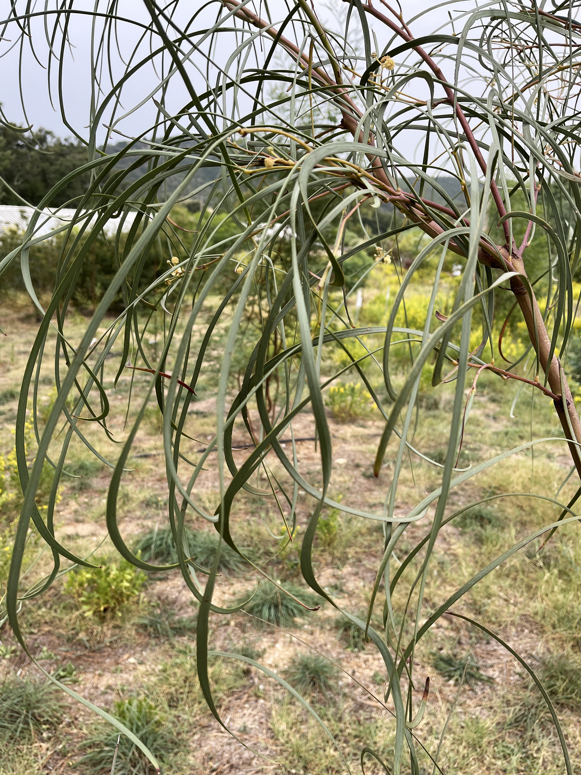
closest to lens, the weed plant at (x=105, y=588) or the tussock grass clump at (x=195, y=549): the weed plant
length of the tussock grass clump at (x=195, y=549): 51 centimeters
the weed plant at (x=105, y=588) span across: 33 centimeters
